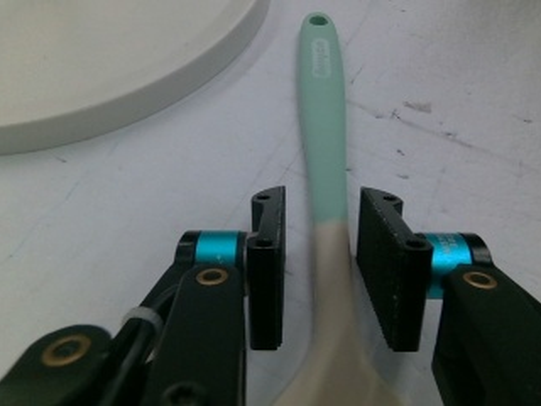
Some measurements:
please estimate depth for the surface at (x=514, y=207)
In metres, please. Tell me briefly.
Measured from the camera, the surface at (x=514, y=207) is 0.117 m away.

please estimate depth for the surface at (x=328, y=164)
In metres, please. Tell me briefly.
Measured from the camera, the surface at (x=328, y=164) is 0.122 m away.

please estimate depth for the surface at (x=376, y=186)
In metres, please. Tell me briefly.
Measured from the camera, the surface at (x=376, y=186) is 0.123 m away.

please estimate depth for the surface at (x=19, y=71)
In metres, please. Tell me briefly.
Measured from the camera, the surface at (x=19, y=71) is 0.142 m away.

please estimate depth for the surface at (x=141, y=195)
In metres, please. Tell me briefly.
Measured from the camera, the surface at (x=141, y=195) is 0.124 m away.

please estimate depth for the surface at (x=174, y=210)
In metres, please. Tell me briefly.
Measured from the camera, the surface at (x=174, y=210) is 0.120 m away.

